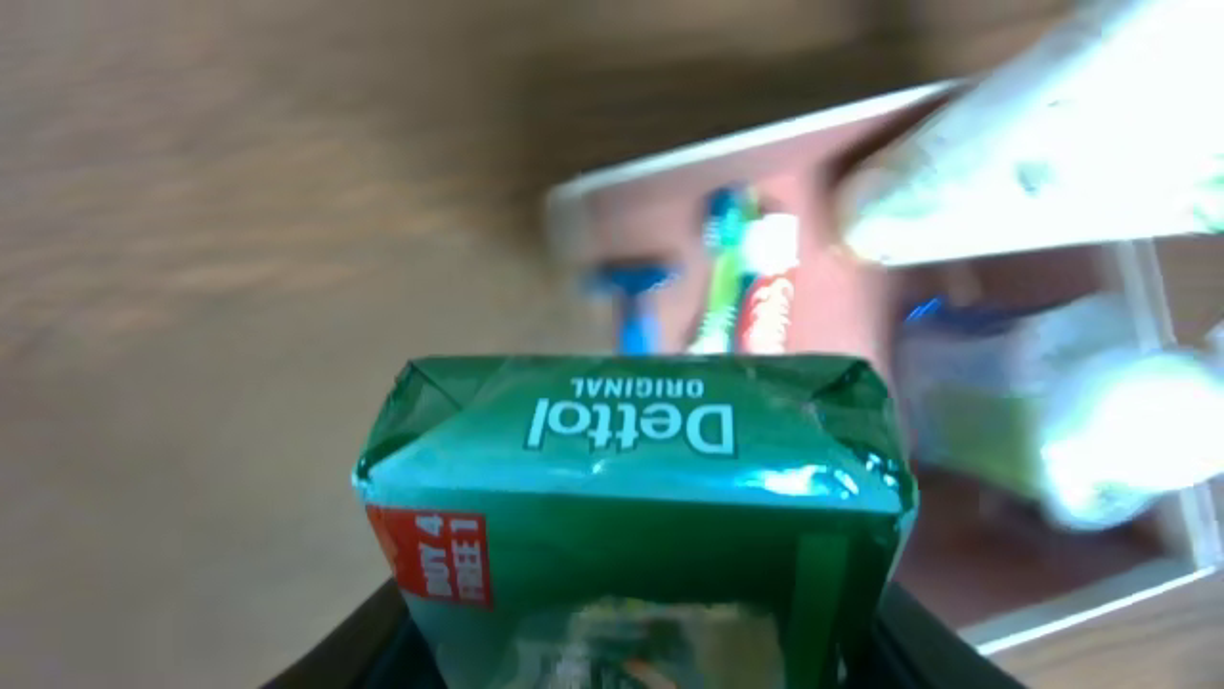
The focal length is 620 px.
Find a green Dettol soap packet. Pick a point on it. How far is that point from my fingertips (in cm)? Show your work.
Where the fingertips would meet: pixel (609, 565), depth ≈ 9.5 cm
Green Dettol soap packet: pixel (632, 487), depth ≈ 5.8 cm
Forward = object depth - fingertip depth = 5.8 - 9.5 = -3.7 cm
Right of the fingertips ≈ 0.3 cm
Down from the fingertips ≈ -2.0 cm
Straight-line distance = √(forward² + right² + down²) = √((-3.7)² + 0.3² + (-2.0)²) = 4.2 cm
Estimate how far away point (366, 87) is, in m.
0.28
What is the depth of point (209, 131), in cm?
27.4
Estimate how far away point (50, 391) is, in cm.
27.0
